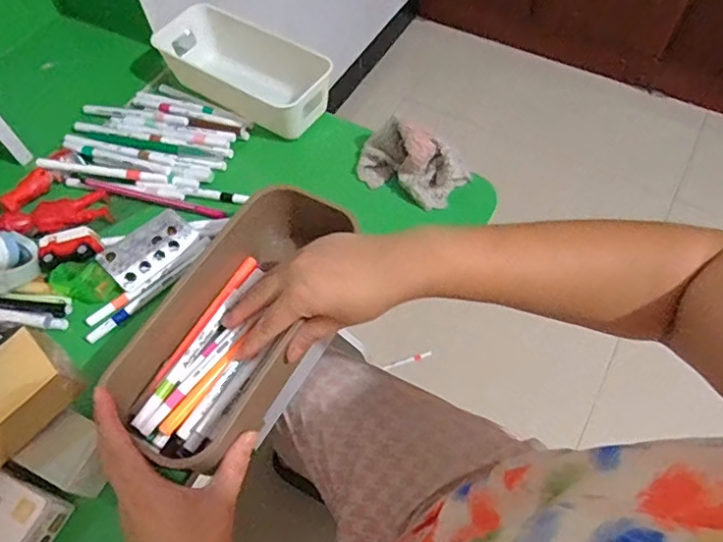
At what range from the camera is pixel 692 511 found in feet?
0.83

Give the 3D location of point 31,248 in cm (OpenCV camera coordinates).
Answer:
(-31.7, -2.1, 52.5)

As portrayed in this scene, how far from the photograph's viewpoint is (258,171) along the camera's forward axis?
1.982ft

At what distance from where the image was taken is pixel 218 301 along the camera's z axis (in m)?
0.51

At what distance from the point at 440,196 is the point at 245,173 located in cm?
21.8

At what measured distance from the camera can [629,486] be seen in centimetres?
28.9

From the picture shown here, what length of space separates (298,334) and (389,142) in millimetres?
245

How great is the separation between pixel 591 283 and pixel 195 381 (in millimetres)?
310

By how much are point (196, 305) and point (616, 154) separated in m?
1.47

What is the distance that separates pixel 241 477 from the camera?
15.73 inches

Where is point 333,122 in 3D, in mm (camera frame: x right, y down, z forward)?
(-32, -169, 621)

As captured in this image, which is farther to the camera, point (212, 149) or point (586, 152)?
point (586, 152)

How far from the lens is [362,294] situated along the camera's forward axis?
0.39 m

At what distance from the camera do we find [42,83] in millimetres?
700

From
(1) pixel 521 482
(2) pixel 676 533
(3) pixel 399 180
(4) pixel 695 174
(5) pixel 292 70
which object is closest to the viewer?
(2) pixel 676 533

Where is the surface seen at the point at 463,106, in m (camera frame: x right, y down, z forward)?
(0.314, -0.508, 1.687)

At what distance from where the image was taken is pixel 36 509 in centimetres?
40.1

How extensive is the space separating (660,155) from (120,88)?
4.615 feet

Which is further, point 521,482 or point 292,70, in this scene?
point 292,70

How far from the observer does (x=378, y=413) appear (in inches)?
23.88

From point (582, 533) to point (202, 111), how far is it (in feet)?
1.79

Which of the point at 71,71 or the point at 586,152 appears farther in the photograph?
the point at 586,152

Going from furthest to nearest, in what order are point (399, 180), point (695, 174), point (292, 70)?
point (695, 174) > point (292, 70) > point (399, 180)
